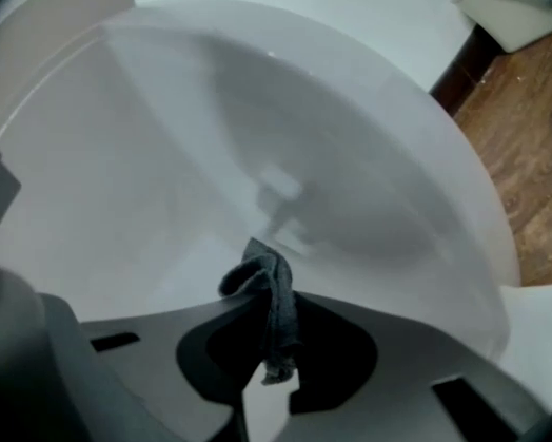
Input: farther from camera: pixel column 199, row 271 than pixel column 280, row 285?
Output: Yes.
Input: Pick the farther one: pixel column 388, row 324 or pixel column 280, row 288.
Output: Pixel column 280, row 288.
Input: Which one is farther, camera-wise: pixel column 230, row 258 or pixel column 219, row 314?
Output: Pixel column 230, row 258.
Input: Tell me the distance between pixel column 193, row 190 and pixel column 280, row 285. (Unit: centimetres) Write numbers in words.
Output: Fifteen centimetres.
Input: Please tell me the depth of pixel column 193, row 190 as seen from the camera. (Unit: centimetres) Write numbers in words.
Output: Eighteen centimetres.
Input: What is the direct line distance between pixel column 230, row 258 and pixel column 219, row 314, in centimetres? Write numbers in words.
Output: Ten centimetres.
